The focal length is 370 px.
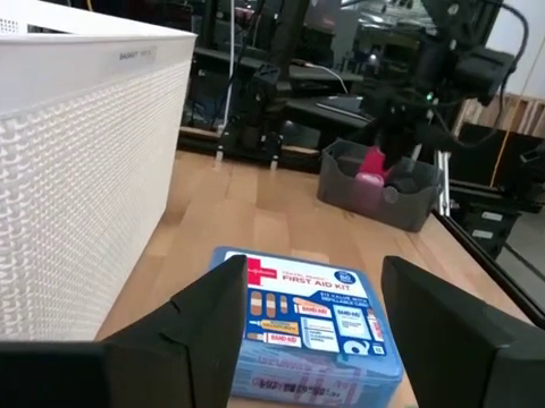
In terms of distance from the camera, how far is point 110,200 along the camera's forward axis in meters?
0.255

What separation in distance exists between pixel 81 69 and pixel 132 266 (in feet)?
0.836

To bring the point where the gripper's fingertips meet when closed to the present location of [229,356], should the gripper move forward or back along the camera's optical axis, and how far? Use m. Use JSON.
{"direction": "back", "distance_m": 0.024}

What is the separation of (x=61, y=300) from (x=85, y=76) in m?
0.123

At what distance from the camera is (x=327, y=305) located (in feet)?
1.044

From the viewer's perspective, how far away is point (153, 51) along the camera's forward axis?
0.894ft

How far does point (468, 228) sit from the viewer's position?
91.5 cm

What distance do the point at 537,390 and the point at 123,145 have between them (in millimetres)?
259

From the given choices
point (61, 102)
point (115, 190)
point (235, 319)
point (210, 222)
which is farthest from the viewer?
point (210, 222)

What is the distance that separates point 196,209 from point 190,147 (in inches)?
12.14

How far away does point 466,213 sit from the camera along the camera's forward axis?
35.52 inches

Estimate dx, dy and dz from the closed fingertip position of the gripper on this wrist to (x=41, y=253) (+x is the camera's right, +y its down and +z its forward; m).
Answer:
(-0.118, 0.002, 0.060)

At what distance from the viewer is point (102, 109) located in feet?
0.667

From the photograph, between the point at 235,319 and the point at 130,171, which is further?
the point at 130,171

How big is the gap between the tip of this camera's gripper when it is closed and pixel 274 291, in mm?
216

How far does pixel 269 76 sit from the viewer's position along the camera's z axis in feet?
2.345

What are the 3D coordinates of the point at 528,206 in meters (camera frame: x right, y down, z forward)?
(0.644, 0.007, 0.906)

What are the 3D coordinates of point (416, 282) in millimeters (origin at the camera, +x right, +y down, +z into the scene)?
(33, 18, 85)

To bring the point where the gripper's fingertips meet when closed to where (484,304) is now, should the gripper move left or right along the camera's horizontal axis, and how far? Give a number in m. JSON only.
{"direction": "right", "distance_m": 0.032}

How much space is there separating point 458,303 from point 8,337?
0.605ft

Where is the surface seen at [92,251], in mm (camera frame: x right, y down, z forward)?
(-118, 31, 241)

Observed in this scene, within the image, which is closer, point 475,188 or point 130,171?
point 130,171

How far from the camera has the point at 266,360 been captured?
0.258 meters

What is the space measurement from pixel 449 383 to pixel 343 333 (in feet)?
0.757

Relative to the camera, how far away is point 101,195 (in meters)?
0.235

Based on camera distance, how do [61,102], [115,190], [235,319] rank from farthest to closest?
[115,190] → [61,102] → [235,319]

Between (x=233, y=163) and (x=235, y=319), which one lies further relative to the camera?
(x=233, y=163)
